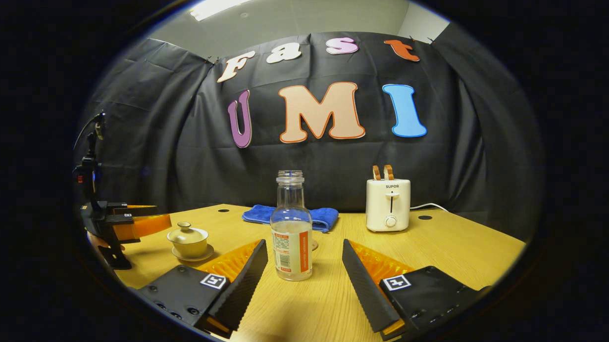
the white toaster distance from lens - 36.0 cm.
teacup in view - Y.
farther from camera (point (364,83) vs point (409,261)) - Point (364,83).
